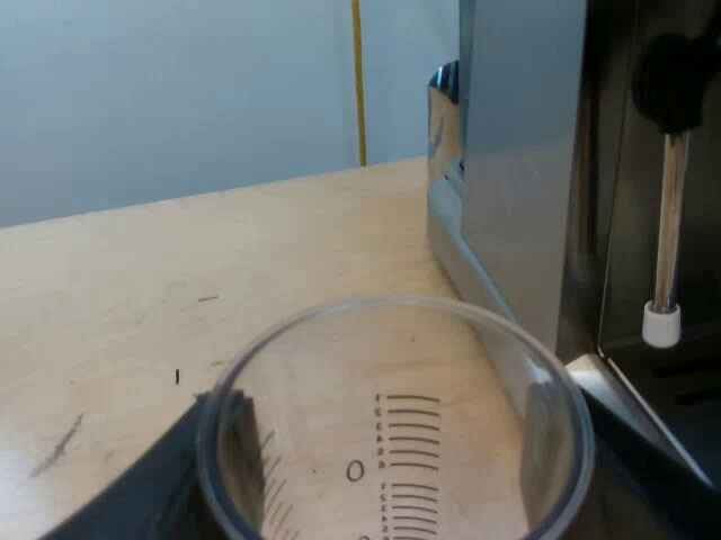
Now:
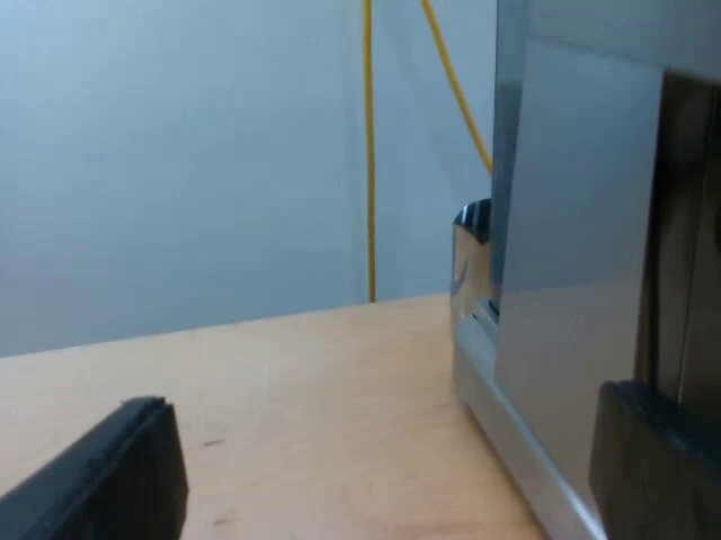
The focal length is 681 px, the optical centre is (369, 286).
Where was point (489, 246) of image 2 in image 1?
[459, 109]
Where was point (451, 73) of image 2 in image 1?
out of view
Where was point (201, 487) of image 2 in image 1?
[198, 337]
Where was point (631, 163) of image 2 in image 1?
[572, 21]
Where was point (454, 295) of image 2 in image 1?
[431, 157]
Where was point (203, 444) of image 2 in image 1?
[198, 301]
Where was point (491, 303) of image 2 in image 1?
[461, 163]
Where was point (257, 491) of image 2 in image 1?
[249, 338]
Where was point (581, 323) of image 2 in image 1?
[531, 176]
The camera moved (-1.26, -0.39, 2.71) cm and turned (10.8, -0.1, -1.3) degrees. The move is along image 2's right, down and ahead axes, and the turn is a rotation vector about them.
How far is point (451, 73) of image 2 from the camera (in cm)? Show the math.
Match in image 1: out of view, so can't triangulate
Estimated depth ≈ 91.9 cm
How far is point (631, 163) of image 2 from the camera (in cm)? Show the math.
Match in image 1: (572, 21)
Lens distortion: small
Corrected for the turn = (572, 21) rotated by (-10.8, 0.1, 1.3) degrees = (567, 164)
Shift in x = 567 - 631 = -64 px
Pixels from centre = 567 - 369 = 198 px
Depth = (focal length * move right - pixels from centre * move ahead) / shift = (681 * (-1.26) - 198 * 2.71) / (-64) = (-858.06 - 536.58) / (-64) = -1394.64 / (-64) = 21.8 cm
